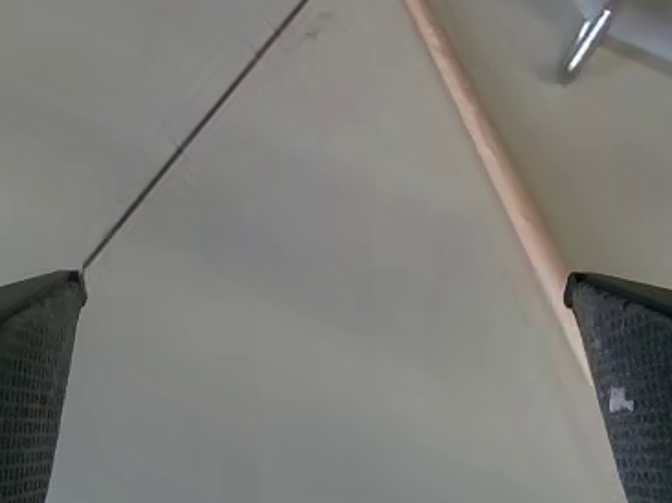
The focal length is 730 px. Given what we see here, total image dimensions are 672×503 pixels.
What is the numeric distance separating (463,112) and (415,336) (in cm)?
5.2

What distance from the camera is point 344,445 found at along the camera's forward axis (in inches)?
5.76

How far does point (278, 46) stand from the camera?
0.560ft

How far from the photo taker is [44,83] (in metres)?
0.165

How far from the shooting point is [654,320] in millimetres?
85

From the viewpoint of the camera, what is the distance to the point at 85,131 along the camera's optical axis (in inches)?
6.41

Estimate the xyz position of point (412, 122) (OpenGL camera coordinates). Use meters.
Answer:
(0.017, 0.029, -0.166)

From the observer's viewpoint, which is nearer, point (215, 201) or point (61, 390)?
point (61, 390)

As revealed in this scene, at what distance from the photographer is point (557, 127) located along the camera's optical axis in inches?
6.54

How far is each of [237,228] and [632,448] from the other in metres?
0.094

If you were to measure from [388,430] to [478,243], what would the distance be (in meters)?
0.044

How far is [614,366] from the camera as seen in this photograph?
94 mm

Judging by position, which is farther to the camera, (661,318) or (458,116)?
(458,116)

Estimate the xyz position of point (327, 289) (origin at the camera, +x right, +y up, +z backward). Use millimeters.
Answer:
(-2, -8, -155)

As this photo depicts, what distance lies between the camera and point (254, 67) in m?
0.169

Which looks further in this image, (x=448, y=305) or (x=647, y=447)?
(x=448, y=305)

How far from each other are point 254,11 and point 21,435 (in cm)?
12.6
